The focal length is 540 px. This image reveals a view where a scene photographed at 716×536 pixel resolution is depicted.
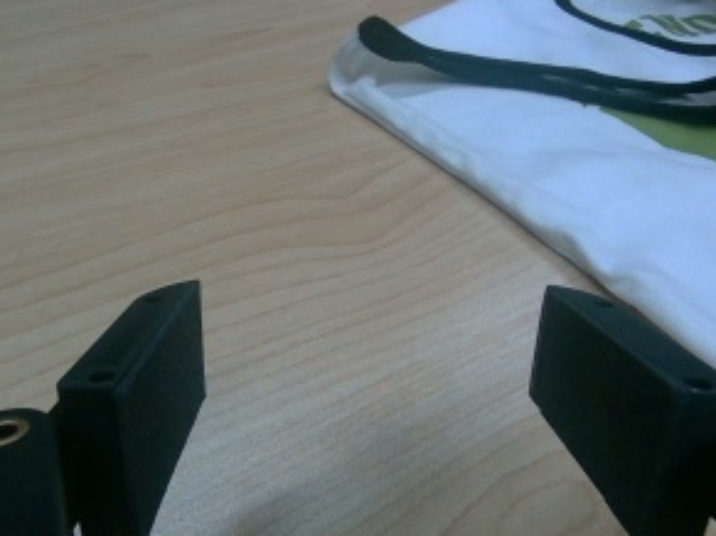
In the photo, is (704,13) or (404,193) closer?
(404,193)

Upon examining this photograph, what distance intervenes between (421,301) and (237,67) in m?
0.175

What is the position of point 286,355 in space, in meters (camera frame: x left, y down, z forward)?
(0.020, 0.024, 0.145)

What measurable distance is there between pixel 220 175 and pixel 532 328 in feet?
0.410

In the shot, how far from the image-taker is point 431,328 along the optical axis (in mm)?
153

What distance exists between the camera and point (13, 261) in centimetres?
16.8

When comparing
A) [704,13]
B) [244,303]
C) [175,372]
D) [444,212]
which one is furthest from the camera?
[704,13]

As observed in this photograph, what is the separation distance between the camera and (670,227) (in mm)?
180

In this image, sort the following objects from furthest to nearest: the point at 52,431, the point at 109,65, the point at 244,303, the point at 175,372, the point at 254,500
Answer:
the point at 109,65, the point at 244,303, the point at 254,500, the point at 175,372, the point at 52,431

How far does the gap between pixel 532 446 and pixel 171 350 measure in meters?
0.090

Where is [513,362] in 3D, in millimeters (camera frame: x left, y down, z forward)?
(-41, 25, 145)

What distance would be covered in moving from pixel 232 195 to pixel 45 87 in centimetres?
13.9

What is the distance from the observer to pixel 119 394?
0.063 meters

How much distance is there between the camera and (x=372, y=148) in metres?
0.218

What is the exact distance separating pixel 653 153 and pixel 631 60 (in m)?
0.073

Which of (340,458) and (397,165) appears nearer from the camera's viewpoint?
(340,458)

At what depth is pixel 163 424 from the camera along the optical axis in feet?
0.254

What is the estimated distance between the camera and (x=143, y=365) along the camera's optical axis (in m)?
0.070

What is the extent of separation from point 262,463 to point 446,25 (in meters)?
0.239

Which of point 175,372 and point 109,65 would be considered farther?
point 109,65

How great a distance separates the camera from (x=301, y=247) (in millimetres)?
176

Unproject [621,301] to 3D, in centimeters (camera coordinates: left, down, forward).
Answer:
(-7.7, 1.0, 16.3)

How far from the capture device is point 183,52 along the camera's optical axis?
0.281 metres
